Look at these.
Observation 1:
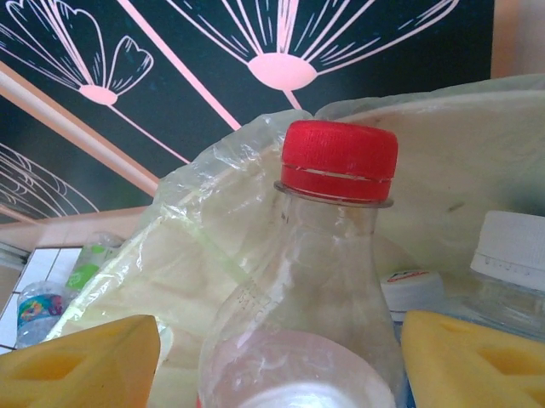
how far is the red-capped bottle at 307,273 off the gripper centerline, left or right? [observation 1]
0.009m right.

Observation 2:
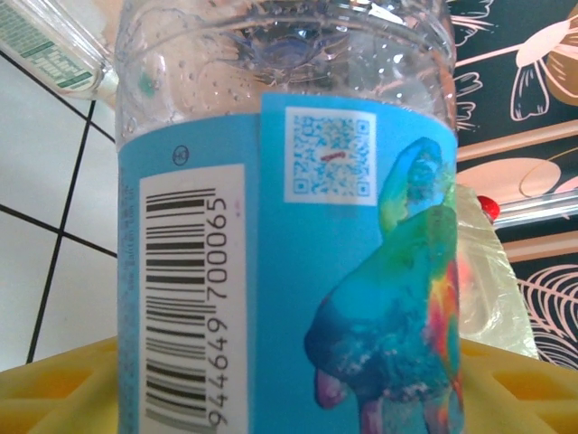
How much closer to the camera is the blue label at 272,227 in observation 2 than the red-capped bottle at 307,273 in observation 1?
0.050m.

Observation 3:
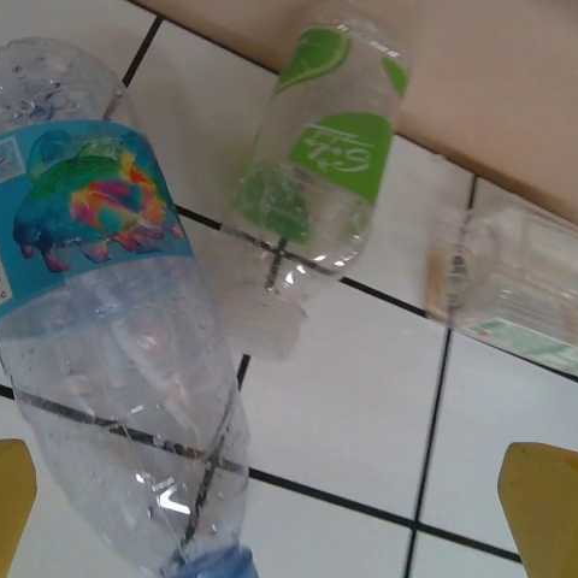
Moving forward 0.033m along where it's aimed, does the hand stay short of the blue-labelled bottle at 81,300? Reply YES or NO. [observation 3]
YES.

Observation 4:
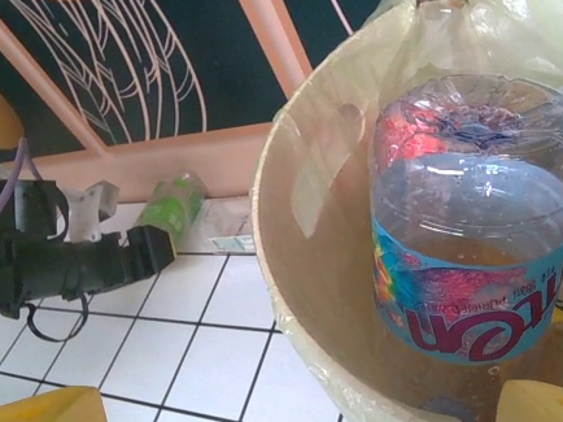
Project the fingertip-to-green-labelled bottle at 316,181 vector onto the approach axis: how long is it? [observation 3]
~0.112m.

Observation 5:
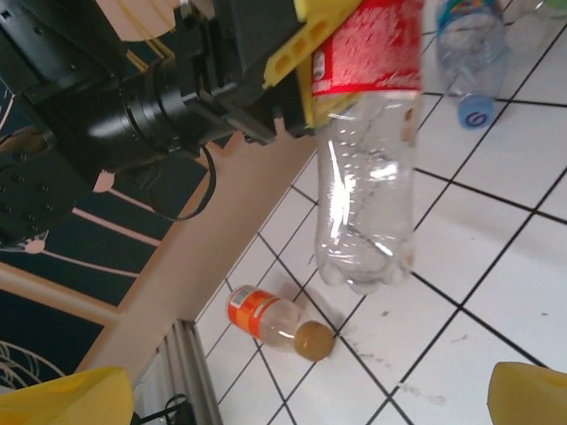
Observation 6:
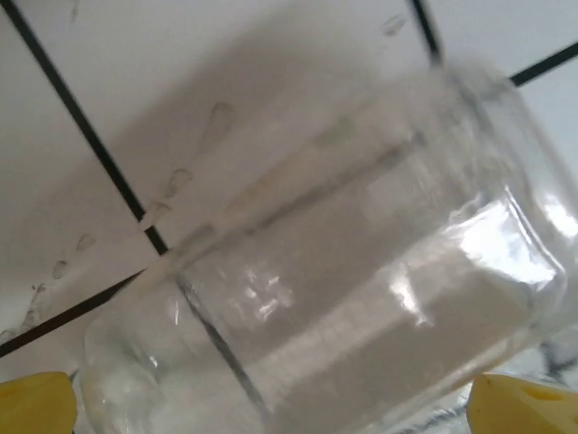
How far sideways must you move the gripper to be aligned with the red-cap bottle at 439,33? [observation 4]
0.079m right.

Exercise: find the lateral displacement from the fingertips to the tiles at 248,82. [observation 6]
0.007m left.

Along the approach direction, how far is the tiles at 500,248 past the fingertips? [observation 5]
~0.226m.

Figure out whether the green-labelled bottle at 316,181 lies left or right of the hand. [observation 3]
Right.

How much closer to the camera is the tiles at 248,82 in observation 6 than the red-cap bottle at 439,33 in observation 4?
0.163m.

